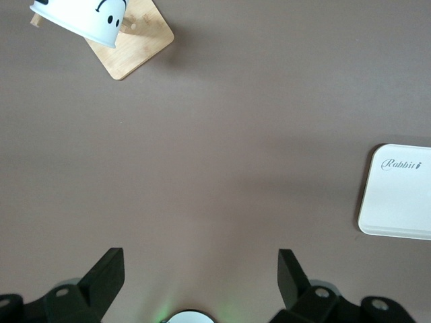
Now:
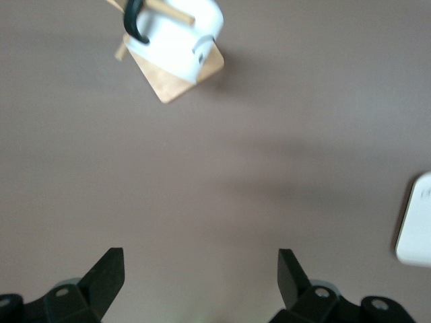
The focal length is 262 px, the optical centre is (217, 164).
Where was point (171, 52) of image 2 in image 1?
[71, 12]
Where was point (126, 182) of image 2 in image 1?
[86, 161]
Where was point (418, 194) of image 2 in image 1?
[378, 165]
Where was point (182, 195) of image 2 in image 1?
[141, 173]
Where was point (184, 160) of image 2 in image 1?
[141, 138]
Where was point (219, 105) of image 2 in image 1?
[171, 81]
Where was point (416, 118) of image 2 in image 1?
[373, 86]
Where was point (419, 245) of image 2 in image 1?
[382, 217]
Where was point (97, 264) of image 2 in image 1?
on the gripper
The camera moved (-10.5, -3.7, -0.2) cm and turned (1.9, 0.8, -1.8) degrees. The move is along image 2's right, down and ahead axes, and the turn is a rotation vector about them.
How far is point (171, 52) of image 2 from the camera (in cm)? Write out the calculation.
Match in image 1: (71, 12)
Lens distortion: small
With the camera's turn undone = (71, 12) rotated by (-1.9, -0.8, 1.8) degrees = (74, 18)
Parallax in x = 74 - 171 = -97 px
Pixels from centre = 74 - 217 = -143 px
Depth = (focal length * move right - pixels from centre * move ahead) / parallax = (262 * (-10.5) - (-143) * (-0.2)) / (-97) = (-2751 - 28.6) / (-97) = -2779.6 / (-97) = 28.7 cm
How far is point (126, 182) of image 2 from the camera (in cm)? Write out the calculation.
Match in image 1: (86, 161)
Lens distortion: small
With the camera's turn undone = (86, 161) rotated by (-1.9, -0.8, 1.8) degrees = (81, 165)
Parallax in x = 81 - 126 = -45 px
Pixels from centre = 81 - 217 = -136 px
Depth = (focal length * move right - pixels from centre * move ahead) / parallax = (262 * (-10.5) - (-136) * (-0.2)) / (-45) = (-2751 - 27.2) / (-45) = -2778.2 / (-45) = 61.7 cm
